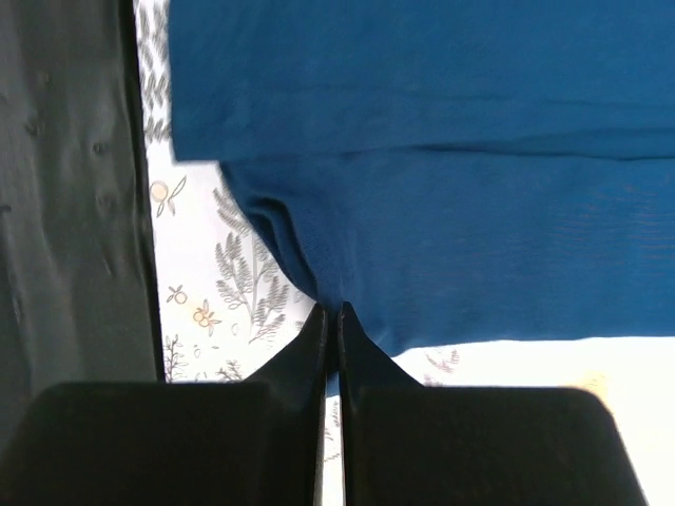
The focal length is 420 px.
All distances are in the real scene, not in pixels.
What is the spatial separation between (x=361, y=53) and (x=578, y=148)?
0.366 feet

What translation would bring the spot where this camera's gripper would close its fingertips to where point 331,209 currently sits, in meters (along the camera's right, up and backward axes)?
(-0.001, 0.041, -0.037)

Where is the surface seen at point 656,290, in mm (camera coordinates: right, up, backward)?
(169, -17, -217)

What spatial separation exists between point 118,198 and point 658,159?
0.258 meters

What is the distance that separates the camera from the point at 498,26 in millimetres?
176

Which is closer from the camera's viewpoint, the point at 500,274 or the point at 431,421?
the point at 431,421

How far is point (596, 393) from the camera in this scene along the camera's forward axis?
9.33 inches

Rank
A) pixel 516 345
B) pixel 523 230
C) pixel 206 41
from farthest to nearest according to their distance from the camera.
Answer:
pixel 516 345, pixel 523 230, pixel 206 41

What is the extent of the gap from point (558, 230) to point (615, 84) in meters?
0.070

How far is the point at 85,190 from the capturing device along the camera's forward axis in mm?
186

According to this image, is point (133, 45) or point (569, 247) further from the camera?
point (569, 247)

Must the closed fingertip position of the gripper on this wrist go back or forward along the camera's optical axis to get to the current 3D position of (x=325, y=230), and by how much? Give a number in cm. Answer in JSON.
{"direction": "forward", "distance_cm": 2.8}

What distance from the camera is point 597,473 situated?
29mm

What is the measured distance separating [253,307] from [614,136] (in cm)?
19.2

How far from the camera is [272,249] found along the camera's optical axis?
181 millimetres

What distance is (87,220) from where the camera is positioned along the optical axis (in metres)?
0.190

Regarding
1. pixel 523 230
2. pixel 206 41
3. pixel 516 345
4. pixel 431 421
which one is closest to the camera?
pixel 431 421

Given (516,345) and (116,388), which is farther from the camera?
(516,345)

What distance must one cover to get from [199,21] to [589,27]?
6.58 inches

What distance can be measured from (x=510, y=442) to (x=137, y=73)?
0.197m

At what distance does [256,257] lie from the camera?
201mm

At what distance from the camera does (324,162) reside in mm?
187

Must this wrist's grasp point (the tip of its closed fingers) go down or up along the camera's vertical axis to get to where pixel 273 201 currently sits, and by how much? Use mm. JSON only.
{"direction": "up", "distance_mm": 43}

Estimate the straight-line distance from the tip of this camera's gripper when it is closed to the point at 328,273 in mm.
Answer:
20

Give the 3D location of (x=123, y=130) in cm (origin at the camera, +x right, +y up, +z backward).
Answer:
(-9.4, 5.6, -18.0)

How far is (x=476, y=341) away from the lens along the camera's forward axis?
0.711 ft

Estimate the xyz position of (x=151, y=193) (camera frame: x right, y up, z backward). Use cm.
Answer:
(-8.5, 2.9, -18.9)
